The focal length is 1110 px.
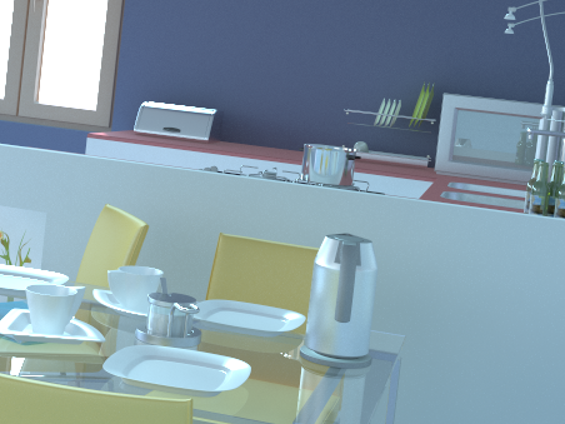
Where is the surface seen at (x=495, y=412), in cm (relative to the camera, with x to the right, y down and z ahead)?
(57, 53, 304)

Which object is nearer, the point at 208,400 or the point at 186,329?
the point at 208,400

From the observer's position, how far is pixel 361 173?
4.66 meters

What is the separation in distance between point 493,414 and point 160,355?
1416 millimetres

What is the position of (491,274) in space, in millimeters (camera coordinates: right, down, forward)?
(556, 164, 3011)

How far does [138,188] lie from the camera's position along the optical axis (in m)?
3.18

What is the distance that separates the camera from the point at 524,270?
118 inches

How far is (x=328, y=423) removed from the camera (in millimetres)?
1680

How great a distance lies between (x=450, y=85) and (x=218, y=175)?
2.28 meters

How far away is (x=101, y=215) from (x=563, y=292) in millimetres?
1235

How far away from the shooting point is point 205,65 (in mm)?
5366

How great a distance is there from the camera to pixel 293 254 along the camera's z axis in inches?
105

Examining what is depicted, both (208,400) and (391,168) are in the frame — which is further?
(391,168)

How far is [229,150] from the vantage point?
4.82m

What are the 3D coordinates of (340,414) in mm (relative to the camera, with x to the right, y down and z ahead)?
(88, 307, 1732)

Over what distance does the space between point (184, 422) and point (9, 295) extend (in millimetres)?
1015

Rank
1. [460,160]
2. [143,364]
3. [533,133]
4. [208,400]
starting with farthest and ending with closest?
[460,160], [533,133], [143,364], [208,400]

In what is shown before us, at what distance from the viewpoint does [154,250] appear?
10.5 feet

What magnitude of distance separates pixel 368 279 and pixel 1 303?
727 mm

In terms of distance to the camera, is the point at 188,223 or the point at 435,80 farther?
the point at 435,80

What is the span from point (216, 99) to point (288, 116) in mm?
363

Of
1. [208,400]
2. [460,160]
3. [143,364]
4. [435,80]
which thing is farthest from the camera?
[435,80]

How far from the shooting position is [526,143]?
15.6 feet
